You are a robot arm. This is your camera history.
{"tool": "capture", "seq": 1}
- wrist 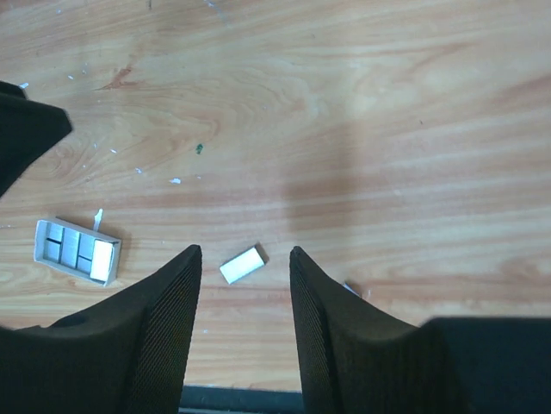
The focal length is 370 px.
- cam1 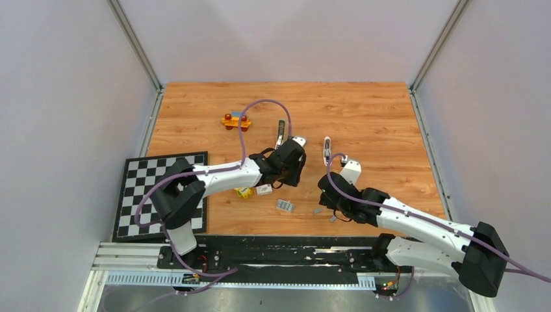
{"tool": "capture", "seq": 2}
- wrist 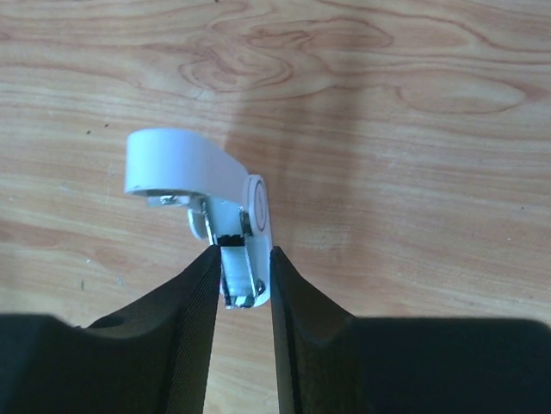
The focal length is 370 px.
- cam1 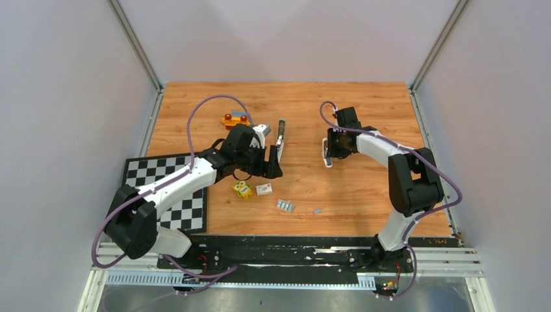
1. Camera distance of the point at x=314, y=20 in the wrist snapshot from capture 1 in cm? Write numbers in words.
Nineteen centimetres
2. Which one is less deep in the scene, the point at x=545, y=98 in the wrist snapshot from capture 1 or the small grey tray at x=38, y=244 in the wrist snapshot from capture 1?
The point at x=545, y=98 in the wrist snapshot from capture 1
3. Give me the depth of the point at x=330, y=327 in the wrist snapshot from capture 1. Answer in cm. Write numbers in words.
Seven centimetres
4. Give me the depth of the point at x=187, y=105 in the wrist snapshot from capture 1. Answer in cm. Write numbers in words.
Twenty-two centimetres
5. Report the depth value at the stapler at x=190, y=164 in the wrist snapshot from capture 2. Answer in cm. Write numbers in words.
Nine centimetres
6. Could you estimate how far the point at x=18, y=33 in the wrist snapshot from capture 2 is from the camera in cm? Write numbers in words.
Fifteen centimetres
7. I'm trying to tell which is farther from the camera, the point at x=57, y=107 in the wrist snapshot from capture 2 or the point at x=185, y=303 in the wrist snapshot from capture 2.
The point at x=57, y=107 in the wrist snapshot from capture 2
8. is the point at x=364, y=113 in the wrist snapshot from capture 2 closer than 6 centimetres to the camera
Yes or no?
No
